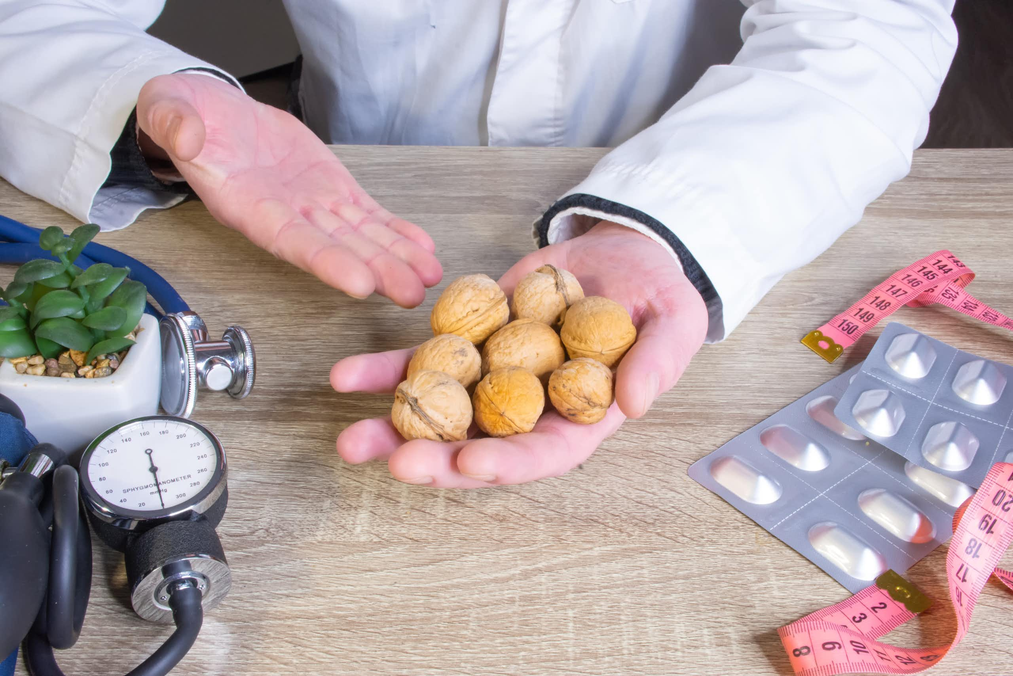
How far does the camera sit from the walnut at <524, 349> in millimeters? Answer: 439 mm.
Can you measure the walnut at <524, 349> to the stethoscope chest piece at <202, 362> in millimeters? Answer: 142 mm.
What is the depth value of the gauge dial in millimeters? Answer: 386 mm.
Not the pixel distance, the real one: how far is the spot at <52, 165> from the gauge dial at <152, 466> in millimeters? Answer: 285 mm.
